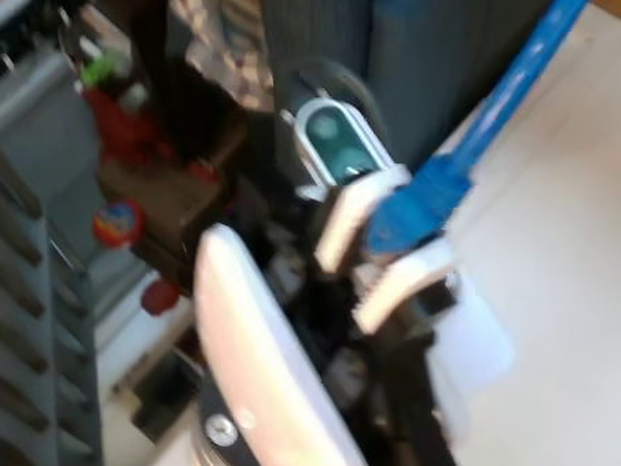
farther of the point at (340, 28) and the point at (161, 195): The point at (161, 195)
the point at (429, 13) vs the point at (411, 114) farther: The point at (411, 114)
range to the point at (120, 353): 4.38 m
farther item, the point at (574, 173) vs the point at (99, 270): The point at (99, 270)
